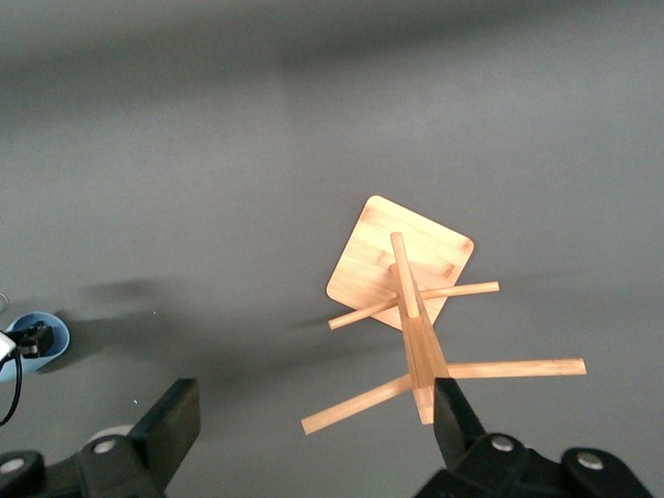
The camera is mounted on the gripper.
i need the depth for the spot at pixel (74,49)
56.7 cm

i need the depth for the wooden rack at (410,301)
34.9 cm

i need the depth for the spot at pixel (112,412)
66.1 cm

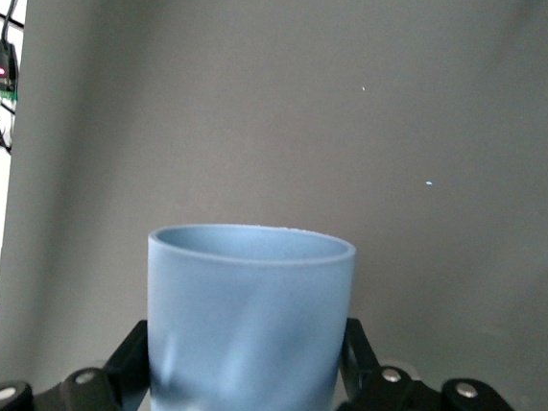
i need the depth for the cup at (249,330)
10.8 cm

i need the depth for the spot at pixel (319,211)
56.5 cm

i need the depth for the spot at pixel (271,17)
48.5 cm

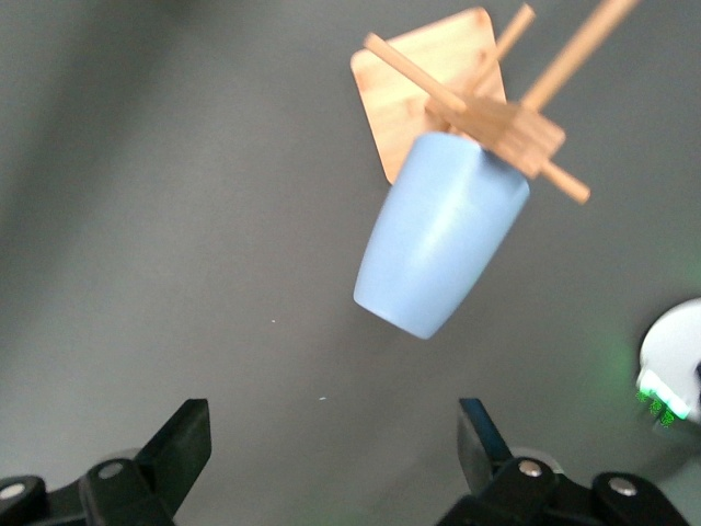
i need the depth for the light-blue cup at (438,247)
22.6 cm

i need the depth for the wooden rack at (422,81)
28.7 cm

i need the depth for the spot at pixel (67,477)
80.6 cm

